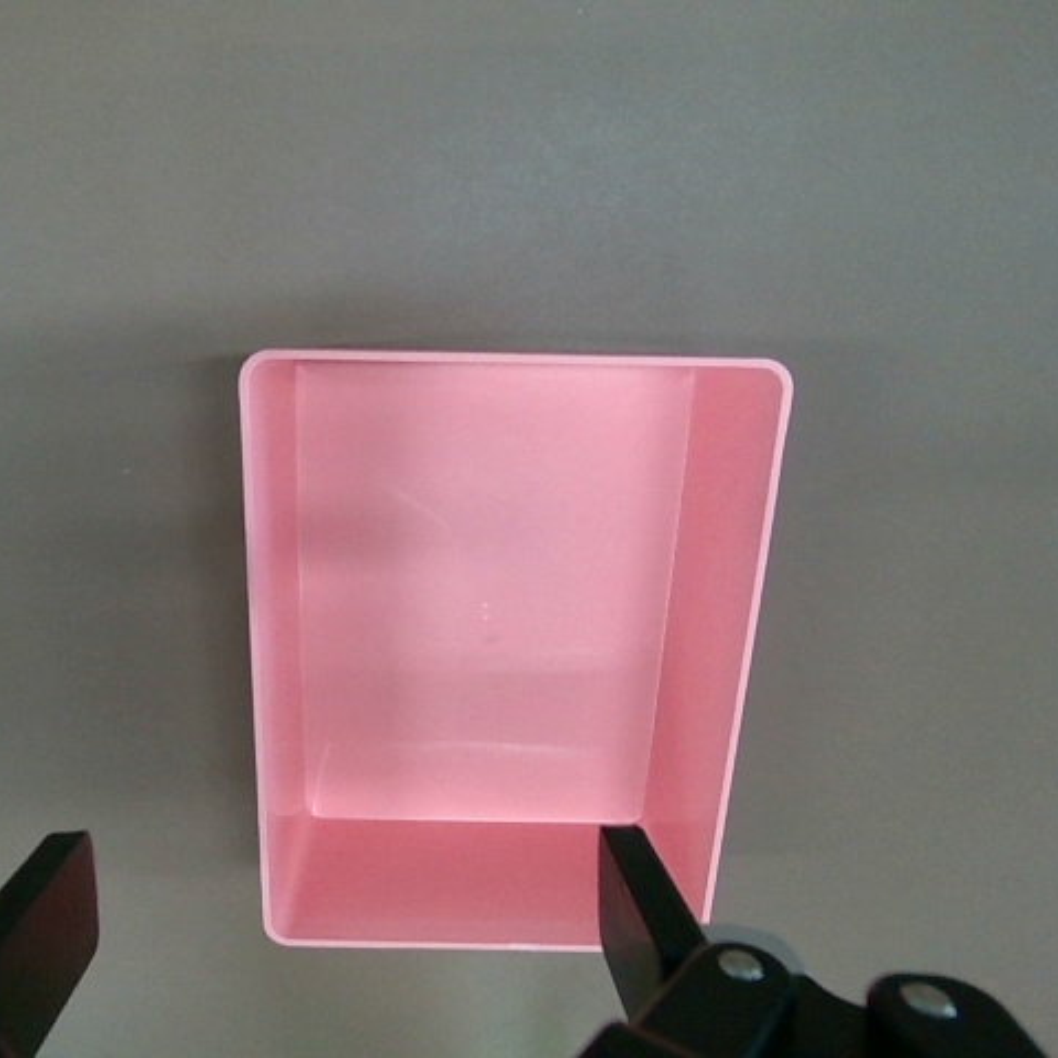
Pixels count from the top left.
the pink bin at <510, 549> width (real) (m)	0.24
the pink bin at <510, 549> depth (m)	0.50
